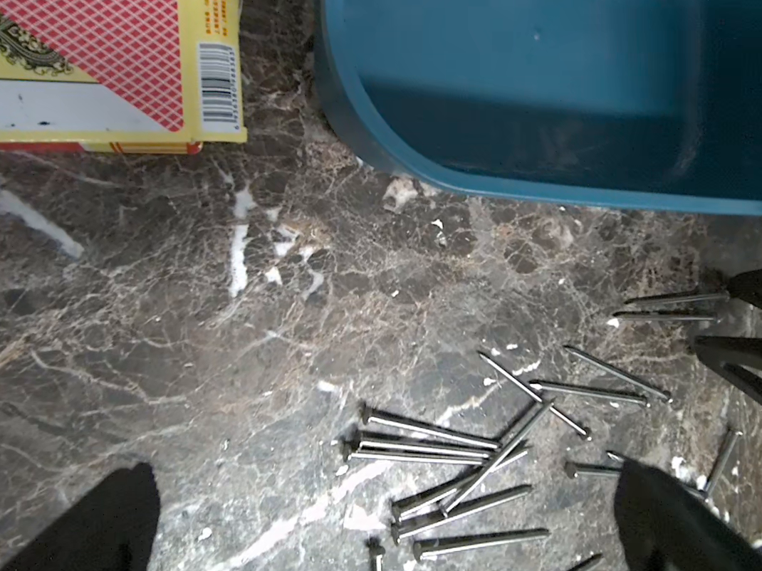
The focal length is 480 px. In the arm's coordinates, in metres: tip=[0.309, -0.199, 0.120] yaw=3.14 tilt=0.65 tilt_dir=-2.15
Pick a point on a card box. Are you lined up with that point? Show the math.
Card box: at (34, 25)
Spot straight below the gripper: (289, 370)
Gap right in the picture ≈ -0.083 m
Gap up in the picture ≈ 0.110 m
Picture right, in the arm's axes = (cos(yaw), sin(yaw)) = (cos(3.14), sin(3.14)) = (-1.000, 0.002)
Picture up, in the arm's axes = (-sin(yaw), cos(yaw)) = (-0.002, -1.000)
Move = gap right × picture right + gap up × picture up = -0.083 × (-1.000, 0.002) + 0.110 × (-0.002, -1.000) = (0.083, -0.110) m
New position = tip + move = (0.309, -0.199) + (0.083, -0.110) = (0.392, -0.309) m
Length of the move = √(0.083² + (-0.110)²) = 0.138 m
Lined up (within 0.02 m)? 0.138 ≥ 0.02, so no
